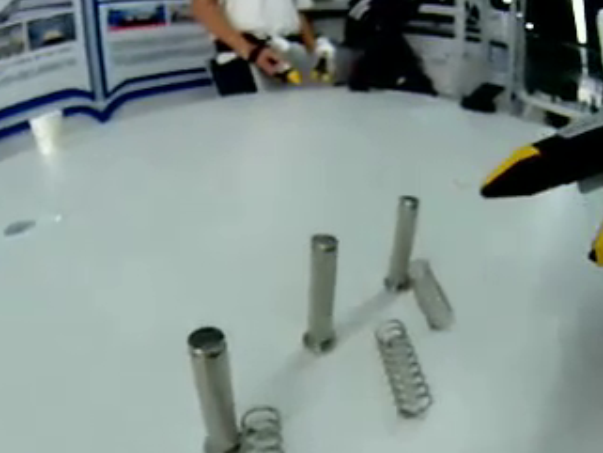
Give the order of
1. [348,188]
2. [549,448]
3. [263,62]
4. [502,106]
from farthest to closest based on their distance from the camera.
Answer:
[502,106] > [263,62] > [348,188] > [549,448]

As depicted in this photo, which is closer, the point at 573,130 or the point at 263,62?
the point at 573,130

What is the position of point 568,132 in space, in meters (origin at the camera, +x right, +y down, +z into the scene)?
(0.171, -0.072, 0.212)

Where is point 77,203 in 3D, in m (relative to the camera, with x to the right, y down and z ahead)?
(-0.243, -0.036, 0.393)

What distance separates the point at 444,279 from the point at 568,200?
35.4 centimetres

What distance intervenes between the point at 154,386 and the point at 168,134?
63.4cm

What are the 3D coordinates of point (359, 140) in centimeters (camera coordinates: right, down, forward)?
(9.5, -14.3, 63.5)

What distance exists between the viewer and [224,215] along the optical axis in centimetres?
34.3

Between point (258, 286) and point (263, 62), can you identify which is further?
point (263, 62)

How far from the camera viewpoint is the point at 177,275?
25.2 centimetres

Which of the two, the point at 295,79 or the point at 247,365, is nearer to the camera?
the point at 247,365

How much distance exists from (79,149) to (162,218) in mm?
478

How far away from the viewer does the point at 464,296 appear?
0.779 feet

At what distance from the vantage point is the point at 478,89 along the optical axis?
1358mm

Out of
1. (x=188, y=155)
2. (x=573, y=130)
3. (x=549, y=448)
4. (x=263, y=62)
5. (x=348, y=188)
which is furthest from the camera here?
(x=263, y=62)

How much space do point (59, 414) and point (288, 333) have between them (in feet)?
0.401

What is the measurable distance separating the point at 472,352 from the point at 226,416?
136 mm

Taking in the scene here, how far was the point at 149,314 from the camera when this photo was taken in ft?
0.696

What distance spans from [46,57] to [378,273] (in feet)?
7.082

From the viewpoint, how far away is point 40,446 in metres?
0.124

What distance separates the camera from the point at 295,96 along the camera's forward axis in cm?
124.8

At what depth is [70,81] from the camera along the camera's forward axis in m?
1.809

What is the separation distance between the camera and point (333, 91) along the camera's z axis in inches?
59.47
